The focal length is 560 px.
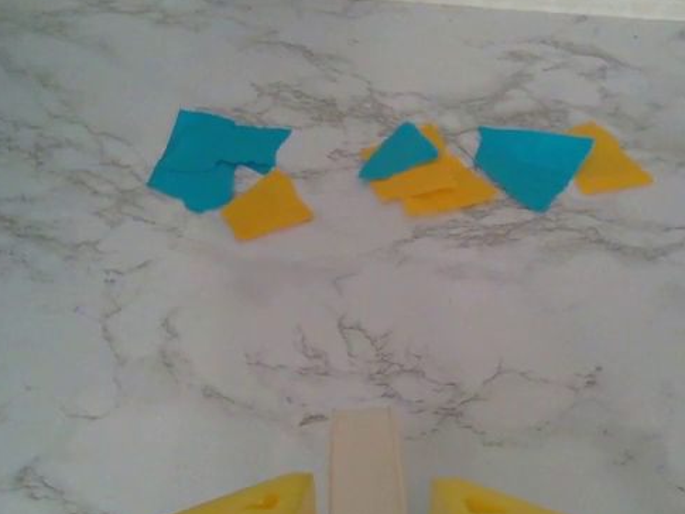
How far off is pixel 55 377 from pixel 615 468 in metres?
0.299

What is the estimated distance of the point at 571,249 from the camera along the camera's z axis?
0.342m

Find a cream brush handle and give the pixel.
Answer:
[370, 475]

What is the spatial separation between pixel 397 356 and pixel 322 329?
46 mm

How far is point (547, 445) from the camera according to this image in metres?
0.272

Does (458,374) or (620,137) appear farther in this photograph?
(620,137)

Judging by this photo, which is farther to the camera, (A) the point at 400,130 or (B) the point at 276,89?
(B) the point at 276,89

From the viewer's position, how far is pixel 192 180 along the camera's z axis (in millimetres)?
390

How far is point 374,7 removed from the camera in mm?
505

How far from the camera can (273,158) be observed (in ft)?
1.310

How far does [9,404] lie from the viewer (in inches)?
11.84

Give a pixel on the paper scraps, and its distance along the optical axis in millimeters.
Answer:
(413, 172), 383 millimeters

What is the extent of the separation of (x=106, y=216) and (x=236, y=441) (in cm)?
18.3

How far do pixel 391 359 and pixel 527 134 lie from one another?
0.646 ft

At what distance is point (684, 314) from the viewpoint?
31.1cm

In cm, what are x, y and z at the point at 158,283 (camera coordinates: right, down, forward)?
(-11.1, 1.6, 34.2)

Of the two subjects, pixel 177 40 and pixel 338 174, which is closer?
pixel 338 174

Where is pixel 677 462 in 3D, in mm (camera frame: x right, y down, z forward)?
(167, 103, 263)

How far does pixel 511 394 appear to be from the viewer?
0.288m
